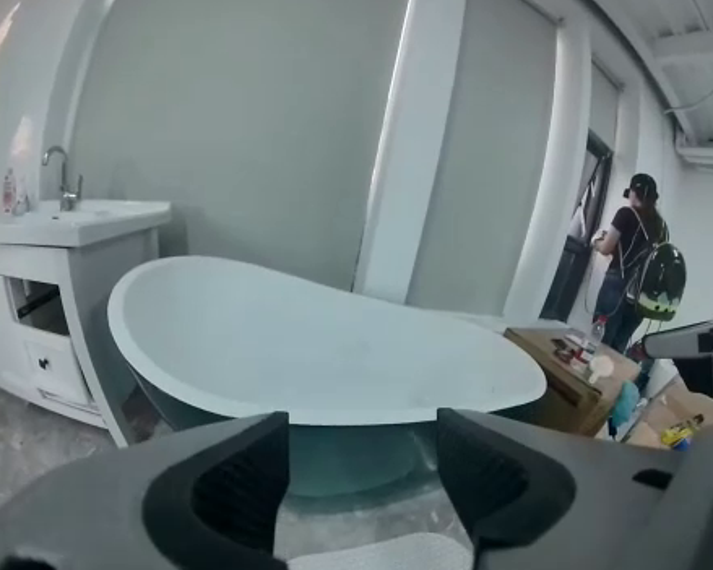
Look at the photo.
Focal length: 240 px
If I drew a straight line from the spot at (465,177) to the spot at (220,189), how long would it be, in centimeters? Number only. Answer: 115.3
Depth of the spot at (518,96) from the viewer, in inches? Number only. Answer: 40.2
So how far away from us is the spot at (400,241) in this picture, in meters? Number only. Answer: 1.015
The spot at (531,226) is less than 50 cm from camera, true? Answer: No
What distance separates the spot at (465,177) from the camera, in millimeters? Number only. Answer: 1131
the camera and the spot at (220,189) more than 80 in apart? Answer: No
